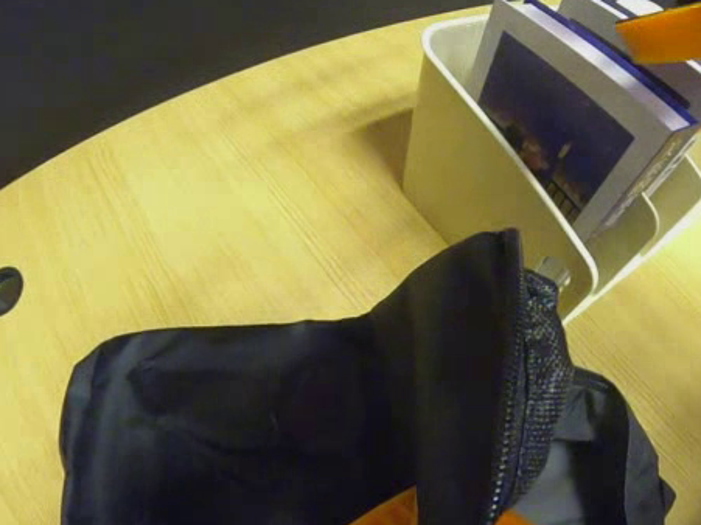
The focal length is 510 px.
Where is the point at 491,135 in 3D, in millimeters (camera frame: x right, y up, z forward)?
(93, 100, 321)

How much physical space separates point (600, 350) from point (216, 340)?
13.23 inches

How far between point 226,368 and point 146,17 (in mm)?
402

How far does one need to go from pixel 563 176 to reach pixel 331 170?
0.257 m

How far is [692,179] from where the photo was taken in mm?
361

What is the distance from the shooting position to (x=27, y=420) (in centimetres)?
36.4

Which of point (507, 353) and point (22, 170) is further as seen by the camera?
point (22, 170)

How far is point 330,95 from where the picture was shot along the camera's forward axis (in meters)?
0.579

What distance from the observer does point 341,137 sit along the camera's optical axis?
53.9 cm

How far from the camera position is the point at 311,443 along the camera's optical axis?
0.317m

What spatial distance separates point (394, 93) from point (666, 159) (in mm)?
382

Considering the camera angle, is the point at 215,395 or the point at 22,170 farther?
the point at 22,170

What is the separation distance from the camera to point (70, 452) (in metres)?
0.287

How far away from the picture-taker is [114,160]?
52.3 centimetres

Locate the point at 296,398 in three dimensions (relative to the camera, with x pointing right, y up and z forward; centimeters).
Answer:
(-4.0, -10.7, 33.6)

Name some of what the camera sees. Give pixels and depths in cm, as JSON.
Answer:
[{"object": "bag", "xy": [195, 465], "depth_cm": 30.2}, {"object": "table", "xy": [177, 201], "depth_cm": 49.2}, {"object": "shelf", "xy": [481, 170], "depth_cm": 35.5}]

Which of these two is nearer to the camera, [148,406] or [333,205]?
[148,406]

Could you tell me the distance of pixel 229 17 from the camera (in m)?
0.499
